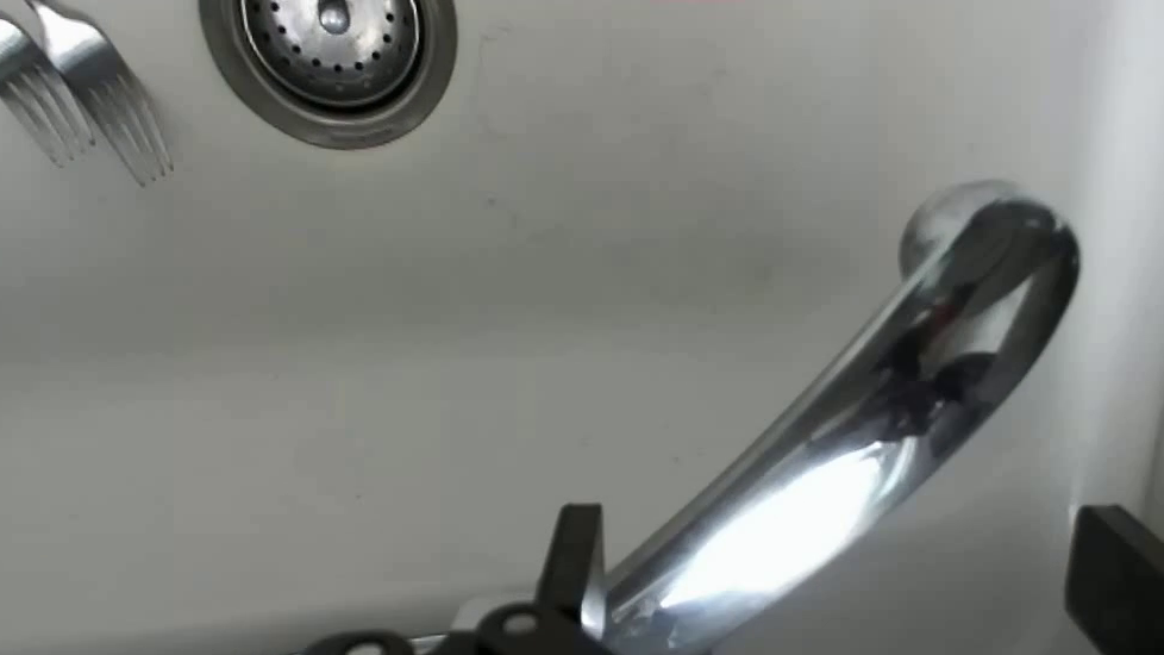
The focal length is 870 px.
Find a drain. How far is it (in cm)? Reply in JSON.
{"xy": [332, 63], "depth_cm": 42.4}
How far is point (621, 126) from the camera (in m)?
0.456
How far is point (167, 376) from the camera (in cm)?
45.0
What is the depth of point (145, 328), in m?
0.442
